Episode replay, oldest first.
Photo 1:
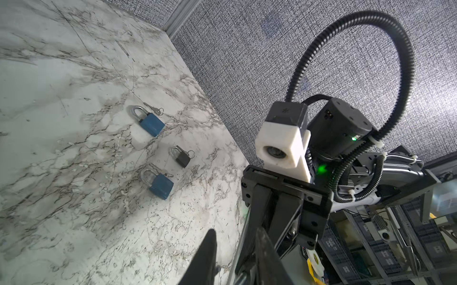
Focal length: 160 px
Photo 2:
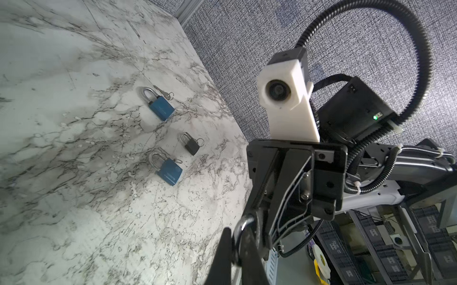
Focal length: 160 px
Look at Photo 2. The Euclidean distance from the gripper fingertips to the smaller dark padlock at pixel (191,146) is 29.4 centimeters.
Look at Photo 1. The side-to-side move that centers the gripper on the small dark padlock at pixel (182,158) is 12.2 centimeters left.
